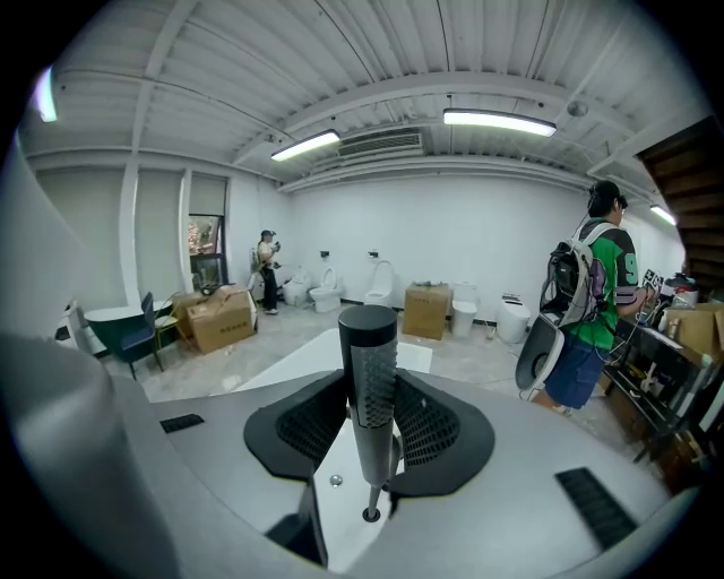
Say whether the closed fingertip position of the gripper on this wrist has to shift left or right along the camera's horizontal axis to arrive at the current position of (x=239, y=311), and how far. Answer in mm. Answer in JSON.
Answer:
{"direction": "left", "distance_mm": 1654}

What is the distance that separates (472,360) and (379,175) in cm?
323.1

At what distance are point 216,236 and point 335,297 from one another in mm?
2721

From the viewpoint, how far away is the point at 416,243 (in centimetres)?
286.1

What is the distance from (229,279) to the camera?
278.6 cm

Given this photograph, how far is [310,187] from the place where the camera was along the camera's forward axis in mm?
3337

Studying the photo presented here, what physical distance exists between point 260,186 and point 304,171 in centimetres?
101.2

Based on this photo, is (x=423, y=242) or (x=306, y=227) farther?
(x=306, y=227)

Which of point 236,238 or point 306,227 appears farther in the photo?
point 306,227

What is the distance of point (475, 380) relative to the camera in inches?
55.47

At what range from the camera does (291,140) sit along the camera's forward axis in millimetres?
1922

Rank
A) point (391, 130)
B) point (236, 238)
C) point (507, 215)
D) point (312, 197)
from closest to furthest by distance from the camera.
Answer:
point (391, 130), point (507, 215), point (236, 238), point (312, 197)

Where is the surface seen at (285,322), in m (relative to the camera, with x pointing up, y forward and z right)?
(-0.567, 2.602, -1.400)

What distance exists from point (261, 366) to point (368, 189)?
3290 millimetres

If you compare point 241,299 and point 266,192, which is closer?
point 241,299

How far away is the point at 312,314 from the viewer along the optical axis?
117.61 inches

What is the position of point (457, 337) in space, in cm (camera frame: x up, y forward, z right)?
(-71.4, 227.7, 124.8)

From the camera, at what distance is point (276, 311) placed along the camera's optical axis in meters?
2.942

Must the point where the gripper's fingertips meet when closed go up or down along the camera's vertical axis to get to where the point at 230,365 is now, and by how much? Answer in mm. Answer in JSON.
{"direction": "down", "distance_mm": 789}

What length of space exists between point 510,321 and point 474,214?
174.7 cm

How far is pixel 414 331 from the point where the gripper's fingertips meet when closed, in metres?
2.380

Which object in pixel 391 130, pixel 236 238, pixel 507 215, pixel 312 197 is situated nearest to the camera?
pixel 391 130

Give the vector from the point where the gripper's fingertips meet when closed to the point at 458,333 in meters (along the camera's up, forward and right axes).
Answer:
(-0.601, 2.194, 1.281)

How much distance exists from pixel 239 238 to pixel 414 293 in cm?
340.0

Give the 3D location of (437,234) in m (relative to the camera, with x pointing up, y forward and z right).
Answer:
(0.900, 2.698, 1.105)

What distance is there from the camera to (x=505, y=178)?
2.074 m

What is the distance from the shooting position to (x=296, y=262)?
4036 mm
